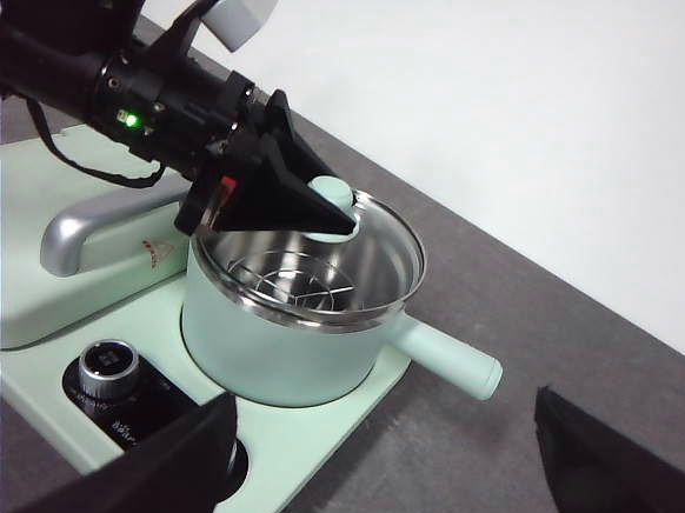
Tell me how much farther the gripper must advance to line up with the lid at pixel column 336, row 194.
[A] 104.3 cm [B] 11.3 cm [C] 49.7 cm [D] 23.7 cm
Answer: D
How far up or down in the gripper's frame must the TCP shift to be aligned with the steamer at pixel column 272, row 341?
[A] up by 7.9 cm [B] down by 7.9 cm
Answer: B
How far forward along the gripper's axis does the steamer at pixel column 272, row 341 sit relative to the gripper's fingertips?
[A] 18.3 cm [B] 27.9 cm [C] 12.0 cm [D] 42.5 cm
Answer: A
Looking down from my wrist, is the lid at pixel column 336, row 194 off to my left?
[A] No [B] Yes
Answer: B
